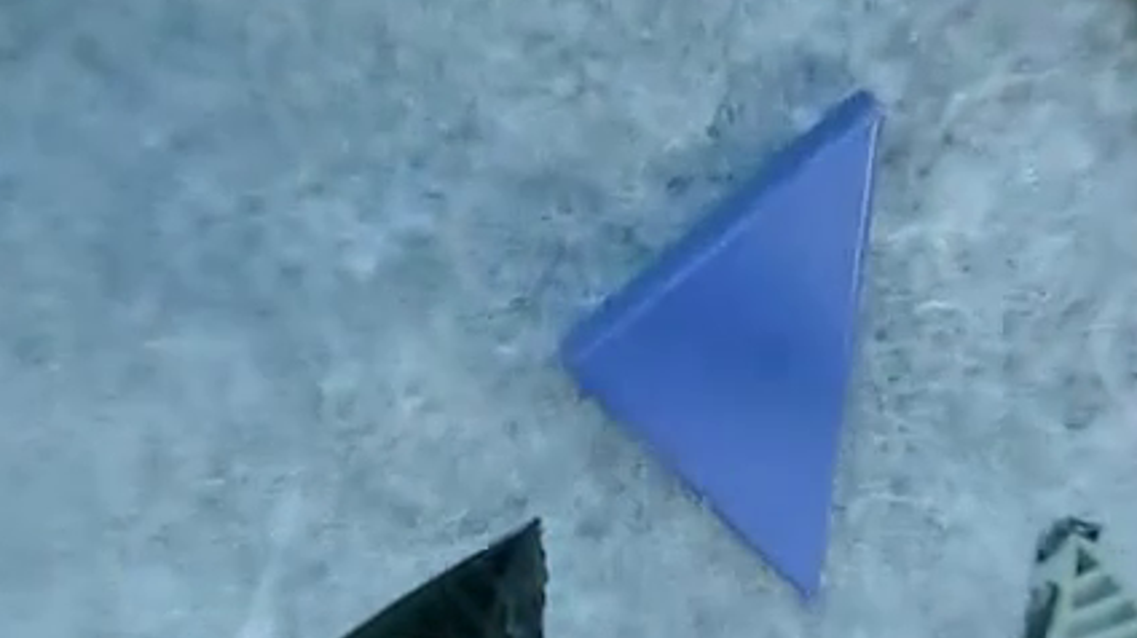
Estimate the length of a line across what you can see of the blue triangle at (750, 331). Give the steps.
Physical size: about 3.1 cm
Endpoints: (595, 310), (853, 345)
Size in the image = sqrt((853 - 595)^2 + (345 - 310)^2) = 260 px
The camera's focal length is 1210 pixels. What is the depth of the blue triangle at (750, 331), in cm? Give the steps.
Depth = focal length * physical size / size in the image = 1210 * 3.1 / 260 = 14.4 cm
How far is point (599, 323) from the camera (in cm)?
14.8
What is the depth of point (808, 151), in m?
0.137
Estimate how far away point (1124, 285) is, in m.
0.150
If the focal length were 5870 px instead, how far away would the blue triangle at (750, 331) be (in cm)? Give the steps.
Depth = focal length * physical size / size in the image = 5870 * 3.1 / 260 = 70.0 cm
